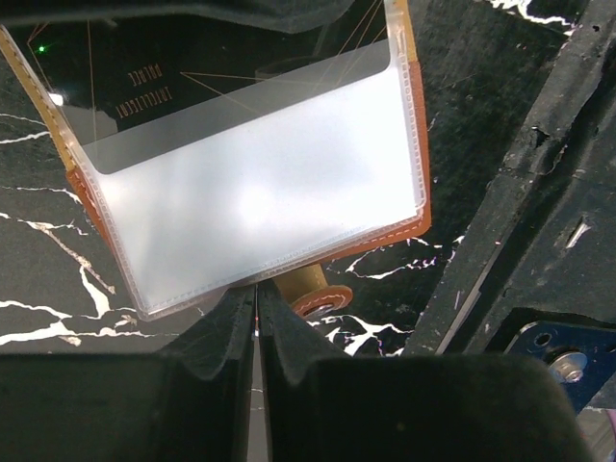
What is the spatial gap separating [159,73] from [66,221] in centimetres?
5.9

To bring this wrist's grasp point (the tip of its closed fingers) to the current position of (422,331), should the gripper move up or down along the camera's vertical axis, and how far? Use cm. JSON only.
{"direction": "down", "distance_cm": 3.0}

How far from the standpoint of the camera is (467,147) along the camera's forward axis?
14.7cm

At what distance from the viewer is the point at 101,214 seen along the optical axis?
0.11 meters

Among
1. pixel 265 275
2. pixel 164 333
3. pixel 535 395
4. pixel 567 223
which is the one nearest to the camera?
pixel 535 395

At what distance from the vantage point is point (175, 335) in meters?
0.16

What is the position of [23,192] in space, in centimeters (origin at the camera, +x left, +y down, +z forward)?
(8.6, -1.2, 11.7)

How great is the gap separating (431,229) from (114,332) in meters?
0.12

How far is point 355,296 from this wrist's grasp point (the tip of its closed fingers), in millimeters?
43

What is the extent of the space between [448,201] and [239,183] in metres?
0.08

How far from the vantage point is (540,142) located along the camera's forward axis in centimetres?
16.7

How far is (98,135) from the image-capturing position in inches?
4.08

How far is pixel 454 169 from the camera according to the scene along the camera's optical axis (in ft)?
0.49

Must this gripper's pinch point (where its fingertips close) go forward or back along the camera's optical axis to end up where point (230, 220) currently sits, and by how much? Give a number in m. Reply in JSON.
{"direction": "back", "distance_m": 0.030}

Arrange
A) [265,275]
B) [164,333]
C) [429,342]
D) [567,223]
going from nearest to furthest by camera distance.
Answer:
[265,275]
[164,333]
[567,223]
[429,342]

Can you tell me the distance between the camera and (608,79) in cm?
15.6

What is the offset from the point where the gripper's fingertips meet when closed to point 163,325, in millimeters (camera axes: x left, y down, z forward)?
(36, 17, 4)

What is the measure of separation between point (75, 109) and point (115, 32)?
2.2 centimetres

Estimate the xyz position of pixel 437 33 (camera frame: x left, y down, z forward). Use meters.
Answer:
(-0.037, -0.058, 0.126)

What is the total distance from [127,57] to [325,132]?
0.05 metres

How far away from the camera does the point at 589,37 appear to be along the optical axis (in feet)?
0.49

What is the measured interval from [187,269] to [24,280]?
6.1cm

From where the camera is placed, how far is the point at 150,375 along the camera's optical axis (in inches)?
1.30

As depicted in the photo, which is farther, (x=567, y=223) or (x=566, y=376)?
(x=566, y=376)

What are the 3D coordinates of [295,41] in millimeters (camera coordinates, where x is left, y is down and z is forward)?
(3, -47, 105)

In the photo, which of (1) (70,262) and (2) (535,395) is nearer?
(2) (535,395)
